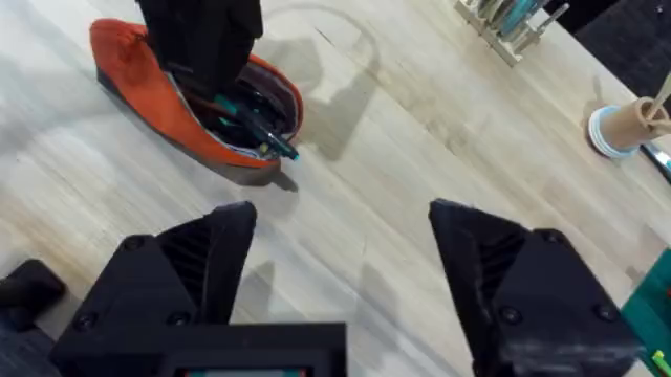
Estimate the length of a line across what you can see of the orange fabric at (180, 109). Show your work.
True size ≈ 19.3 cm
Edge pixels: (93, 22), (237, 165)
Apparent size = √((237 − 93)² + (165 − 22)²) = 203 px
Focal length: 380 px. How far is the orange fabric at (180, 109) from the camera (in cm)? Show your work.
Depth = focal length × true size / apparent size = 380 × 19.3 / 203 = 36.1 cm
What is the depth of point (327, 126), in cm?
48.2
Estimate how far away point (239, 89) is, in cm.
43.1
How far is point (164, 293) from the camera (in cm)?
11.7
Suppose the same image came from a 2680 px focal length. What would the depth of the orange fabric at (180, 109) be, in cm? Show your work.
Depth = focal length × true size / apparent size = 2680 × 19.3 / 203 = 254.8 cm
